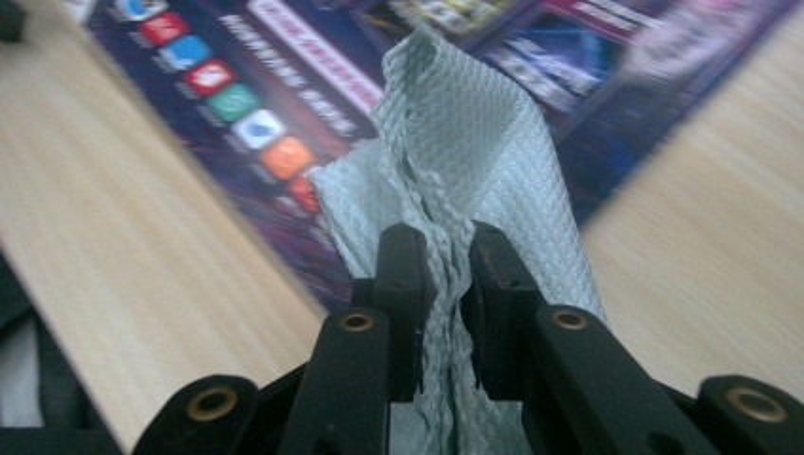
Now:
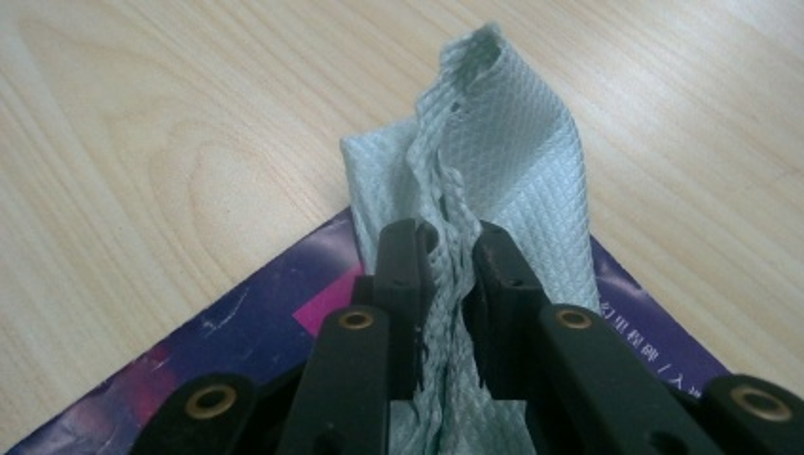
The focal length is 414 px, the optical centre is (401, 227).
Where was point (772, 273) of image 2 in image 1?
out of view
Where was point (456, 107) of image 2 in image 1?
moved
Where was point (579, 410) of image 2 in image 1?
on the gripper
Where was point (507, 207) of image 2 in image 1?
moved
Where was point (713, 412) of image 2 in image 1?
on the gripper
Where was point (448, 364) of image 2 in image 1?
moved
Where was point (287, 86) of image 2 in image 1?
out of view
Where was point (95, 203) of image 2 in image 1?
out of view
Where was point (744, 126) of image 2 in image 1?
out of view
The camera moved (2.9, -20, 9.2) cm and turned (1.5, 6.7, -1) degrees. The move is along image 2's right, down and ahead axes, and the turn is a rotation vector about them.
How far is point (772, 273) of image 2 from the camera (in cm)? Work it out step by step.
Match in image 1: out of view, so can't triangulate
Depth by eye ≈ 14.0 cm
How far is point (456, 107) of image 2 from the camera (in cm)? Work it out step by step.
Match in image 1: it moved, so can't triangulate
Depth by eye ≈ 11.0 cm
